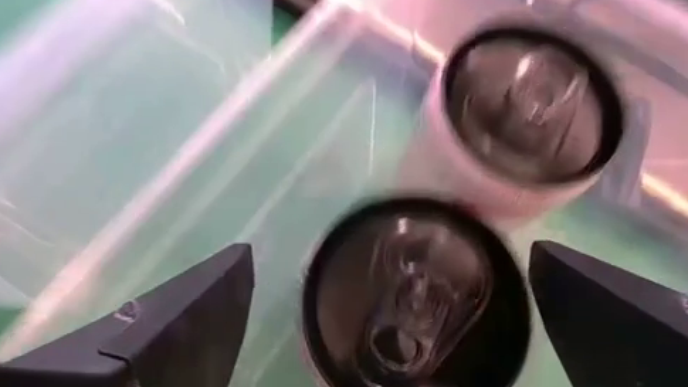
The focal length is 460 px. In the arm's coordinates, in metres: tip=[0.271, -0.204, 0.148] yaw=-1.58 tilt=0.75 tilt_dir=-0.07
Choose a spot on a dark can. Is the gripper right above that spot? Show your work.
Dark can: at (416, 308)
Going straight down, the gripper lands at: (400, 275)
Gap right in the image ≈ 0.003 m
Gap up in the image ≈ -0.008 m
Image right, in the arm's axes = (cos(yaw), sin(yaw)) = (cos(-1.58), sin(-1.58)) = (-0.009, -1.000)
Image up, in the arm's axes = (-sin(yaw), cos(yaw)) = (1.000, -0.009)
Move = gap right × image right + gap up × image up = 0.003 × (-0.009, -1.000) + (-0.008) × (1.000, -0.009) = (-0.008, -0.003) m
New position = tip + move = (0.271, -0.204) + (-0.008, -0.003) = (0.263, -0.207) m
Distance to move = √((-0.008)² + (-0.003)²) = 0.009 m
Lined up (within 0.02 m)? 0.009 < 0.02, so yes
